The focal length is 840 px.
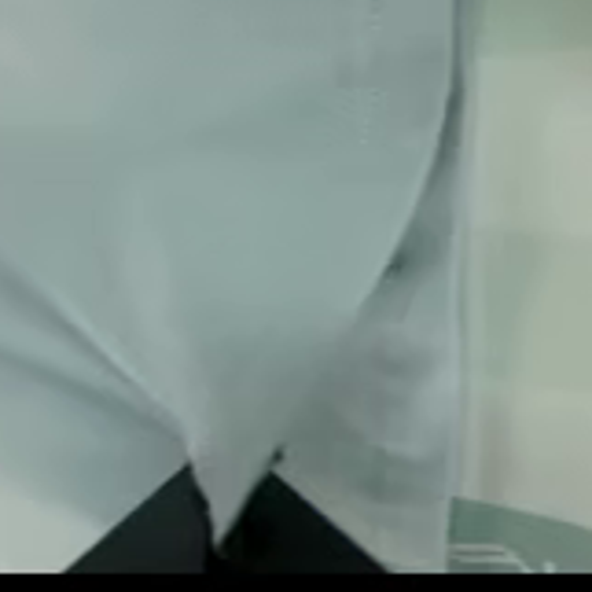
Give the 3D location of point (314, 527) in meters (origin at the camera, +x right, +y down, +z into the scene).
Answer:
(0.003, 0.041, 0.148)

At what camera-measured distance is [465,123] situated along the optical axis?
0.200 meters

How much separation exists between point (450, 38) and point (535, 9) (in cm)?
2.0

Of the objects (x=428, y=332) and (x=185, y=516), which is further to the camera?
(x=428, y=332)

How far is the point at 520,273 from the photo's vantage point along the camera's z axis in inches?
8.24

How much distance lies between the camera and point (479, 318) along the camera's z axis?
0.221 m

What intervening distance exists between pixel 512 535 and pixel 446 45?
0.137 meters

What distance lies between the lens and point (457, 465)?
0.807ft

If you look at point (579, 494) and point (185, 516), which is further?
point (579, 494)

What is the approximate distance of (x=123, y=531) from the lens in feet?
0.471

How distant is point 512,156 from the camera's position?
0.197m

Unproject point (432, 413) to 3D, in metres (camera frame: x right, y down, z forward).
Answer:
(0.038, 0.034, 0.244)

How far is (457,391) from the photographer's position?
0.772 feet

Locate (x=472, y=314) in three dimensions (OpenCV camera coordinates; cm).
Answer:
(4.5, 0.5, 22.2)

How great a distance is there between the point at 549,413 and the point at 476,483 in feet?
0.117

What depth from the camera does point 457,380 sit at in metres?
0.234

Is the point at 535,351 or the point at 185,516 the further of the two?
the point at 535,351

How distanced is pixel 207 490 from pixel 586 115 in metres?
0.112

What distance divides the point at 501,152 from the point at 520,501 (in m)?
0.100

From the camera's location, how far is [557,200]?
0.645ft
